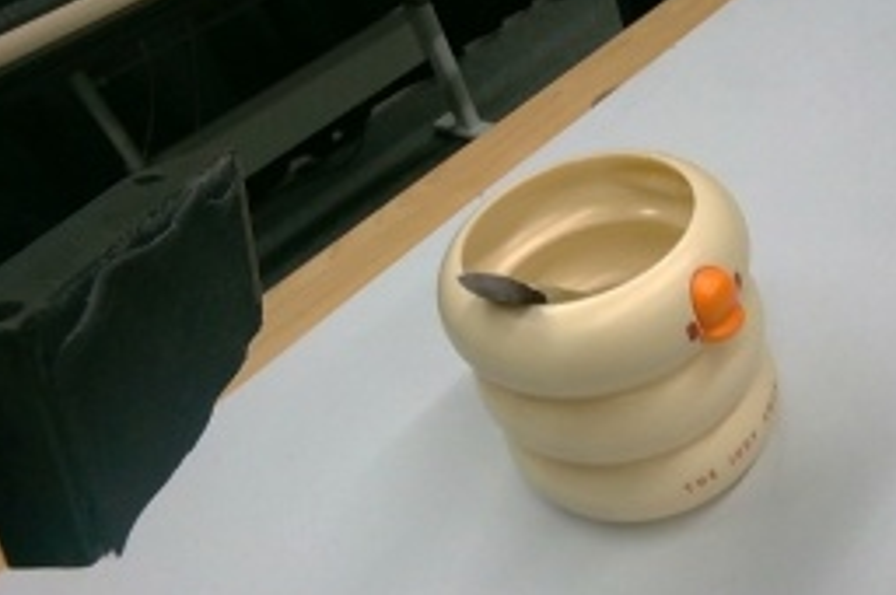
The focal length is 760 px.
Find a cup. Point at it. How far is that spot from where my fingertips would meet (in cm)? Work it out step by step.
Where the fingertips would meet: at (617, 231), depth: about 11.2 cm
Cup: at (614, 330), depth: about 21.0 cm
Forward = object depth - fingertip depth = 21.0 - 11.2 = 9.8 cm
Right of the fingertips: about 0.8 cm
Down from the fingertips: about 2.9 cm
Total distance = sqrt(forward^2 + right^2 + down^2) = sqrt(9.8^2 + 0.8^2 + 2.9^2) = 10.3 cm
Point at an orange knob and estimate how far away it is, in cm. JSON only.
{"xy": [715, 302], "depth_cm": 21.2}
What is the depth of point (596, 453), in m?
0.235
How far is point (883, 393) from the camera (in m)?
0.276
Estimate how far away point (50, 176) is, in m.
1.410
